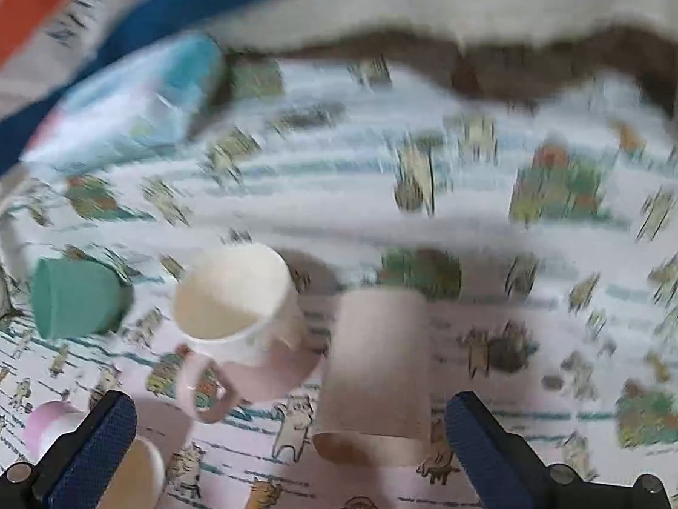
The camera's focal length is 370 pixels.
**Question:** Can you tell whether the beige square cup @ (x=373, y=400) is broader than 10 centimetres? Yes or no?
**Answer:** no

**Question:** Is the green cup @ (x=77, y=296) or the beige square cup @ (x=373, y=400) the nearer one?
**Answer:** the beige square cup

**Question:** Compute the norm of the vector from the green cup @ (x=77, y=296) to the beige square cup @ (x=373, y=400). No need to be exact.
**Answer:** 31 centimetres

